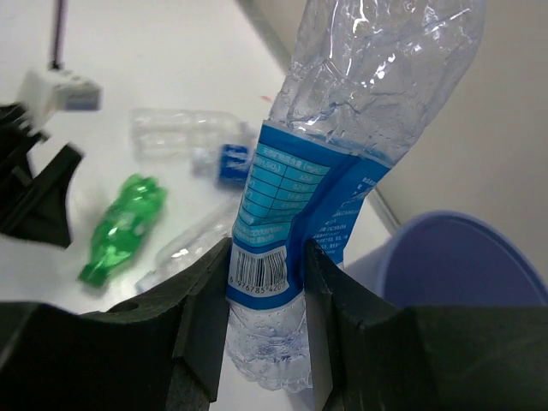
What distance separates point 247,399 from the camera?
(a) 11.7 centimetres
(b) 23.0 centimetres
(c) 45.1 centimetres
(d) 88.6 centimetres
c
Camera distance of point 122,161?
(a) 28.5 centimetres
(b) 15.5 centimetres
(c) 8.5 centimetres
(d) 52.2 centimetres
d
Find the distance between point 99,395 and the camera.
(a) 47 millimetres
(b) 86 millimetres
a
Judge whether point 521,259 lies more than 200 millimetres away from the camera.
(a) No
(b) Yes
b
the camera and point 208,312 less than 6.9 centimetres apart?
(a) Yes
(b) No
b
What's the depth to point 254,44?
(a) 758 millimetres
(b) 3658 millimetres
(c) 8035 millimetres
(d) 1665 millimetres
a
